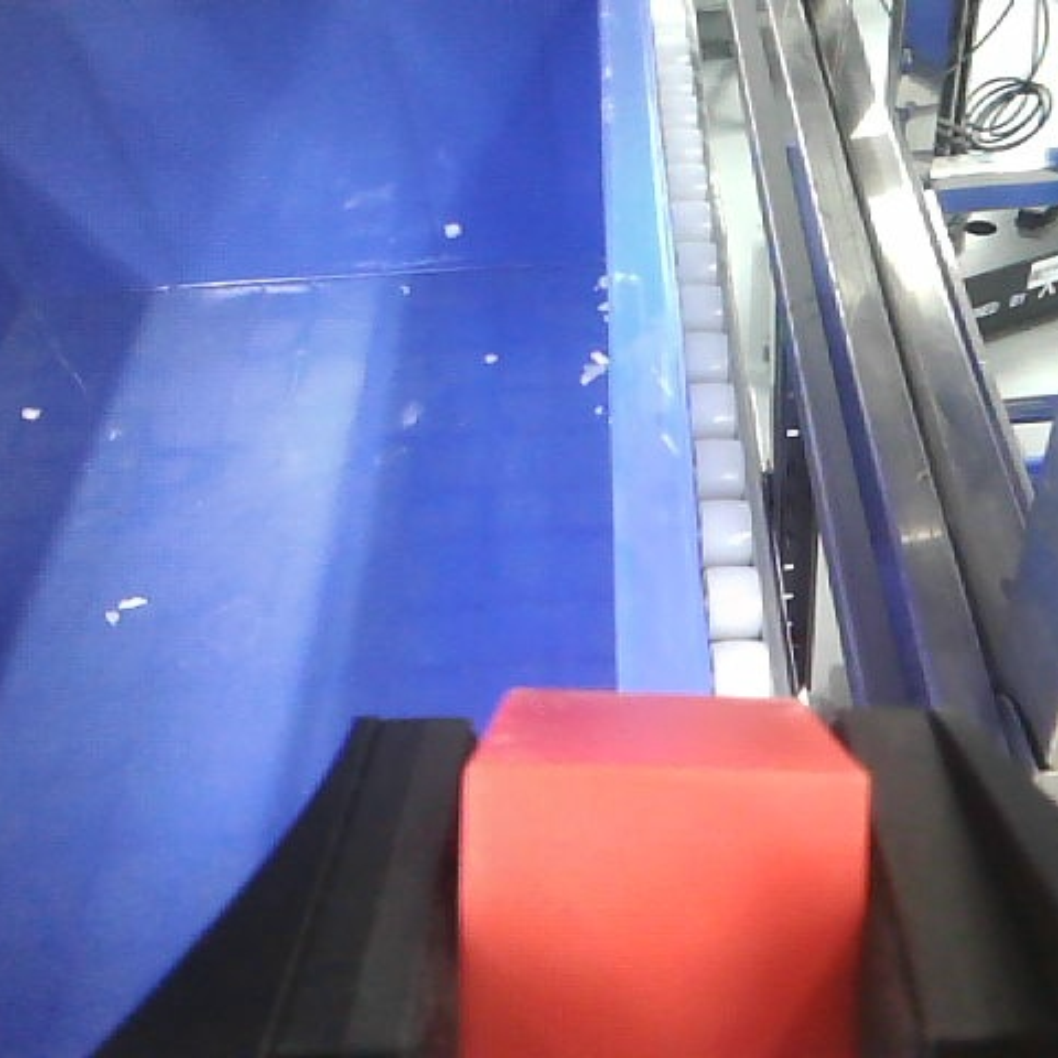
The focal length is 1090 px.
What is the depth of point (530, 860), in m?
0.085
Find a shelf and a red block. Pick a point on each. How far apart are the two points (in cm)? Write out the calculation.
Shelf: pixel (721, 514), depth ≈ 35.6 cm
Red block: pixel (662, 884), depth ≈ 8.6 cm
Gap in the image plane ≈ 3.3 cm
Depth gap = 35.6 - 8.6 = 27.0 cm
Distance = √(gap in the image plane² + depth gap²) = √(3.3² + 27.0²) = 27.2 cm
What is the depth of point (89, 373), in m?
0.535
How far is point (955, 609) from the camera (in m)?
0.401
